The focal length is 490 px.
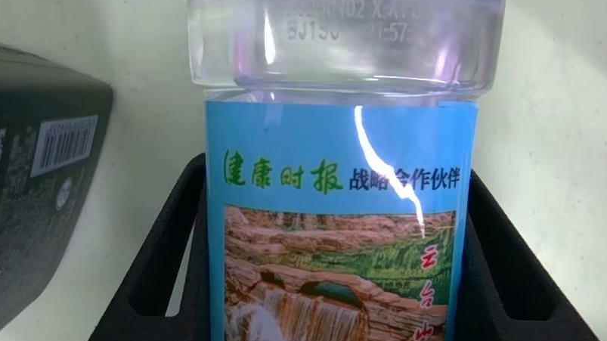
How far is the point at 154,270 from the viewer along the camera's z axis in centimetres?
9.7

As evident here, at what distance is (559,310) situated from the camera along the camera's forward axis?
0.280ft

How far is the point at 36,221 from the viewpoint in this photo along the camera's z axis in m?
0.103

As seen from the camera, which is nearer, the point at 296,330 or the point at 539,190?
the point at 296,330

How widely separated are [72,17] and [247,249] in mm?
89

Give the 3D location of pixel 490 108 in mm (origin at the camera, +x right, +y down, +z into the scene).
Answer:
(53, -17, 142)

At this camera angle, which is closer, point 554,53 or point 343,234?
point 343,234

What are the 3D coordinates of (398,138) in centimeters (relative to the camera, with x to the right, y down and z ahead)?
(1.6, -0.5, 8.2)

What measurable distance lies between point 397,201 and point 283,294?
2.5cm

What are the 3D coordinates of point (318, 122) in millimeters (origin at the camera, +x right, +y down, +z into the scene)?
(2, -8, 81)

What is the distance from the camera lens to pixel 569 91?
0.143 m

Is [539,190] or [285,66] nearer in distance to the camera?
[285,66]

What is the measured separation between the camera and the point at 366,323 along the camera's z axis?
0.280ft

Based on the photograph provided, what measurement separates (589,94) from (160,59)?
4.78 inches

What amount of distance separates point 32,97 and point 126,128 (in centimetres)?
5.1

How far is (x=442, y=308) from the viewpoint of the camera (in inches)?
3.57

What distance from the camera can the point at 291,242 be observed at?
0.084 m

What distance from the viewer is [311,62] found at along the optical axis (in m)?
0.083

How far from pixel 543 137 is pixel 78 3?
135 mm

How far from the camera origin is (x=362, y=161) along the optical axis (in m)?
0.081

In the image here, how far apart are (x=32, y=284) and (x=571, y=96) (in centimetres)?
15.4
